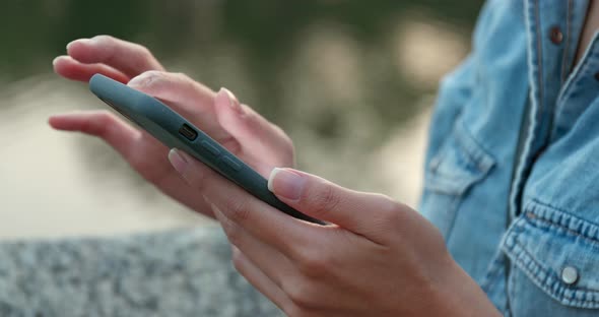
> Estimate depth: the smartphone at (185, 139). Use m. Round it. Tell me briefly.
The smartphone at (185, 139) has a depth from the camera of 0.56 m.
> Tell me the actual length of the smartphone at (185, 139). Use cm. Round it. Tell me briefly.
The real-world length of the smartphone at (185, 139) comes to approximately 14 cm.
